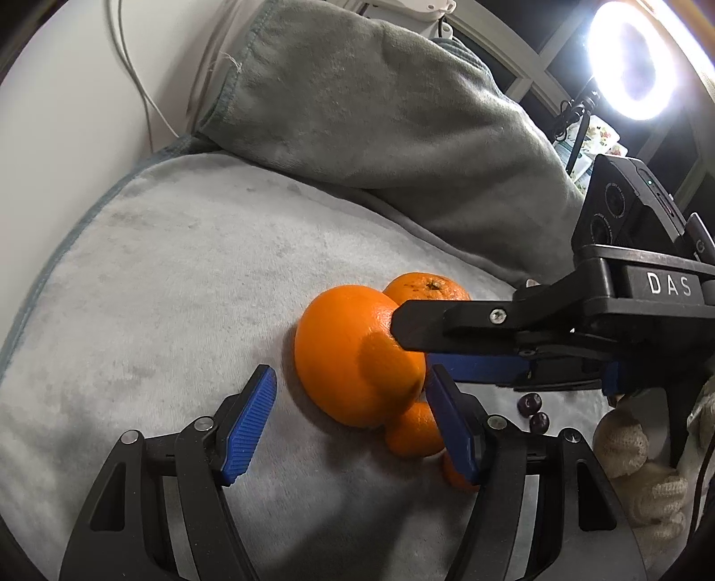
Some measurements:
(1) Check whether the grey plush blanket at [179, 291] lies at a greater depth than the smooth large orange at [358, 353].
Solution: Yes
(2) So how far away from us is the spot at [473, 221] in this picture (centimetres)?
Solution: 31.6 cm
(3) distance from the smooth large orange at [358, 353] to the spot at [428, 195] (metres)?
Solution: 0.247 m
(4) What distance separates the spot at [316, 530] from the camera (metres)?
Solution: 0.090 m
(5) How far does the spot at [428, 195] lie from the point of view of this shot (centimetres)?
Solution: 29.5 cm
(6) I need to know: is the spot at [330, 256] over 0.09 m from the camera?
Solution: Yes
